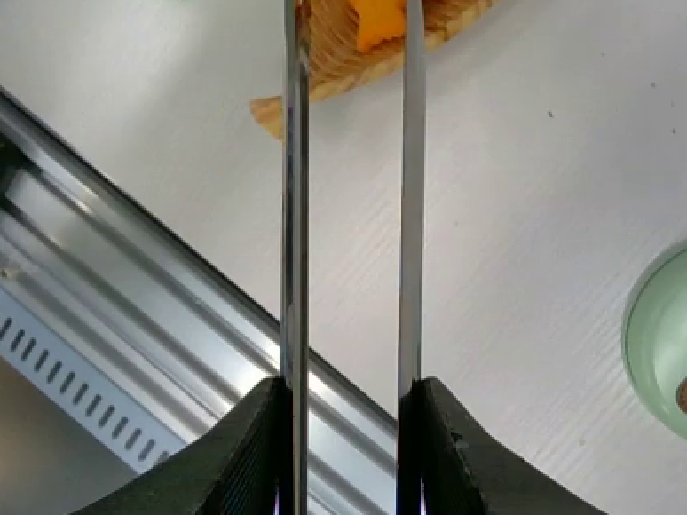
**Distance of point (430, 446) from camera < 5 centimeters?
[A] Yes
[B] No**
[B]

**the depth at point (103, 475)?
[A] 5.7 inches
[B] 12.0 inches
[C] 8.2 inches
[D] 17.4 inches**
[D]

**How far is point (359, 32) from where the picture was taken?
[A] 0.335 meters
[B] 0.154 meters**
[A]

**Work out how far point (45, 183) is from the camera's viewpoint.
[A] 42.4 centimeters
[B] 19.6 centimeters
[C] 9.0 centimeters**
[A]

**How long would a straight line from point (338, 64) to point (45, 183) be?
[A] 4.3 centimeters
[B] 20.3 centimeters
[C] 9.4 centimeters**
[B]

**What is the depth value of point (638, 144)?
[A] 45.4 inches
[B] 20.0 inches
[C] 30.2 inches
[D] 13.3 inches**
[D]

